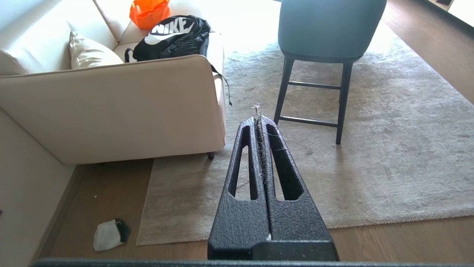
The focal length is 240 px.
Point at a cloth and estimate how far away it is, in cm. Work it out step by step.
Location: (106, 236)
Opposite edges: (106, 221), (115, 247)
Span in pixels = √((115 − 106)² + (247 − 221)²) = 28 px
Actual span ≈ 12.3 cm
Distance = focal length × actual span / span in pixels = 240 × 12.3 / 28 = 105.4 cm
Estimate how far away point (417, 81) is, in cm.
164.0
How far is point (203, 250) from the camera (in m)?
1.035
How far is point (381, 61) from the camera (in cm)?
182.6
